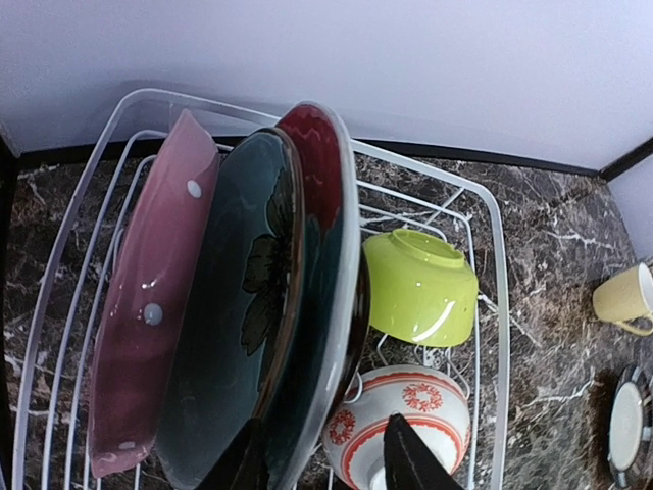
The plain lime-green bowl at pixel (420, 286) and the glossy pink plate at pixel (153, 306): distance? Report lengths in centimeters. 16.7 cm
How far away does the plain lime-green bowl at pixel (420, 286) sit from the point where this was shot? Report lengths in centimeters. 21.7 cm
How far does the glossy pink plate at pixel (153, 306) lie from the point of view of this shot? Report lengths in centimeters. 9.5 cm
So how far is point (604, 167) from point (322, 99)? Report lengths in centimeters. 81.4 cm
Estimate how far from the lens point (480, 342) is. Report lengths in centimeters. 35.7 cm
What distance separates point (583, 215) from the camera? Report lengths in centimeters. 54.0 cm
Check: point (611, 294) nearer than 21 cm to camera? no
